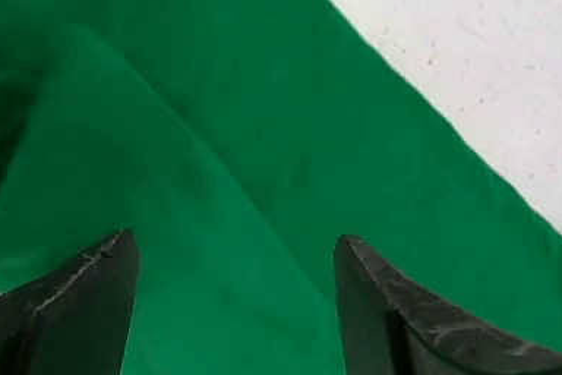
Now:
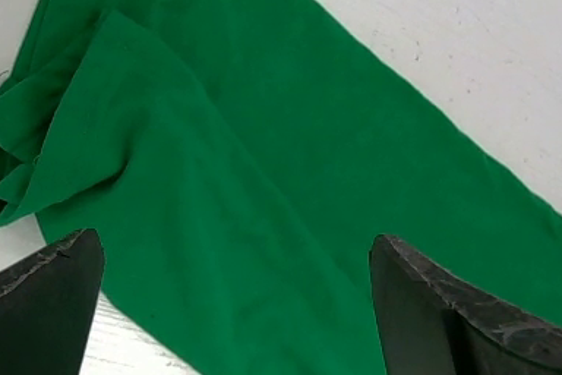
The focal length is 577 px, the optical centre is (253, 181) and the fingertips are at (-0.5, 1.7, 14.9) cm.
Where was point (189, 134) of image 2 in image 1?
[163, 150]
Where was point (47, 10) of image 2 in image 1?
out of view
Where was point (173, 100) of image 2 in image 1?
[144, 122]
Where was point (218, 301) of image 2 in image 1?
[186, 335]
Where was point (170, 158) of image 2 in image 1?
[139, 180]
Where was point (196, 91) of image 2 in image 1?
[170, 114]
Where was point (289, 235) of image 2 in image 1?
[270, 261]
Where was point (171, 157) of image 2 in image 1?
[141, 179]
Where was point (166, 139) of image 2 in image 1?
[136, 165]
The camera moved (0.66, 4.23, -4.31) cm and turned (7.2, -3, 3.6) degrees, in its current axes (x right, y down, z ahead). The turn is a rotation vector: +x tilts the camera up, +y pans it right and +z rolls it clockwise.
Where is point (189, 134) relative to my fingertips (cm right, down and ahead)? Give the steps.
Match in image 1: (163, 150)
Lens distortion: small
With the camera's turn undone = (163, 150) rotated by (-7.2, 3, -3.6) degrees = (194, 227)
Disparity in y = 227 − 134 = 93 px
Pixels from centre = 227 − 181 = 46 px
Depth = (focal length × move down − pixels from centre × move ahead) / disparity = (577 × 4.23 − 46 × (-4.31)) / 93 = (2440.71 − (-198.26)) / 93 = 2638.97 / 93 = 28.4 cm
Right of the camera = (x − centre x) × depth / focal length = (189 − 253) × 28.4 / 577 = -3.2 cm
Down from the camera = (y − centre y) × depth / focal length = (134 − 181) × 28.4 / 577 = -2.3 cm
From the fingertips = (right, down, depth) − fingertips = (-3.2, -2.3, 28.4) − (-0.5, 1.7, 14.9) = (-2.7, -4.0, 13.5) cm
Between the fingers? no
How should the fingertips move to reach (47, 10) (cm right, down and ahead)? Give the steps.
Match in image 1: out of view, so can't triangulate
Depth ≈ 26.4 cm
Right of the camera = (x − centre x) × depth / focal length = (47 − 253) × 26.4 / 577 = -9.4 cm
Down from the camera = (y − centre y) × depth / focal length = (10 − 181) × 26.4 / 577 = -7.8 cm
From the fingertips = (right, down, depth) − fingertips = (-9.4, -7.8, 26.4) − (-0.5, 1.7, 14.9) = (-8.9, -9.5, 11.5) cm
Between the fingers? no
